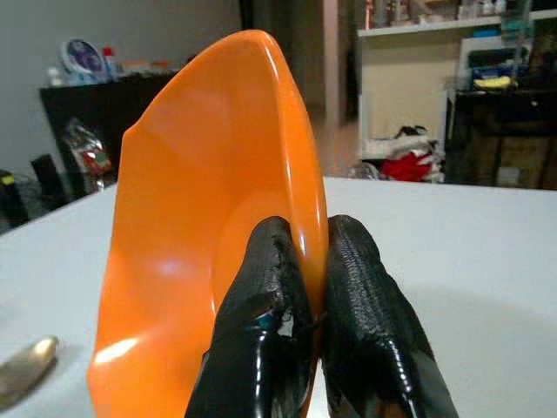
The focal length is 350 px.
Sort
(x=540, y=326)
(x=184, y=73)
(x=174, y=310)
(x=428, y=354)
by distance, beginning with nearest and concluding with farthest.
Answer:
(x=428, y=354) < (x=184, y=73) < (x=174, y=310) < (x=540, y=326)

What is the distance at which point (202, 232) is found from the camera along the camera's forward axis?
20.5 cm

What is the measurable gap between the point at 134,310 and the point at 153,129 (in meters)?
0.107

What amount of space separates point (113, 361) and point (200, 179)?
0.113m

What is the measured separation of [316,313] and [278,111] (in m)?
0.053

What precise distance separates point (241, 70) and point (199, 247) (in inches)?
4.43

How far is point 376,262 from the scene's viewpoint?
2.83 inches

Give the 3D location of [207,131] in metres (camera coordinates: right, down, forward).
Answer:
(-0.033, -0.037, 0.171)

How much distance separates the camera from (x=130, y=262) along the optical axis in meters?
0.214

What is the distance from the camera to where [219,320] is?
0.217ft

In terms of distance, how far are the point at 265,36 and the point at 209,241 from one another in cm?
12.5

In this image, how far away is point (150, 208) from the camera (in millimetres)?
210

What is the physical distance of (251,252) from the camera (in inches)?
2.94

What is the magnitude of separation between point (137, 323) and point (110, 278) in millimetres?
31

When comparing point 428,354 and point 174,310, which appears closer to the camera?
point 428,354

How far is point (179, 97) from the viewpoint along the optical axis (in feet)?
0.538

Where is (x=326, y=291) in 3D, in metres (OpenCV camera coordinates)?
(0.010, 0.017, 0.070)

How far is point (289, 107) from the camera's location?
9.4 centimetres

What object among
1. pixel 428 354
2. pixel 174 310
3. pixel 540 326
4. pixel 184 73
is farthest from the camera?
pixel 540 326

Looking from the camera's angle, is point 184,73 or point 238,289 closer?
point 238,289

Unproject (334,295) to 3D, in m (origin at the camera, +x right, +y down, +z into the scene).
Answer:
(0.011, 0.017, 0.067)

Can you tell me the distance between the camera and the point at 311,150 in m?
0.087

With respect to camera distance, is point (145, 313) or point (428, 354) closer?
point (428, 354)
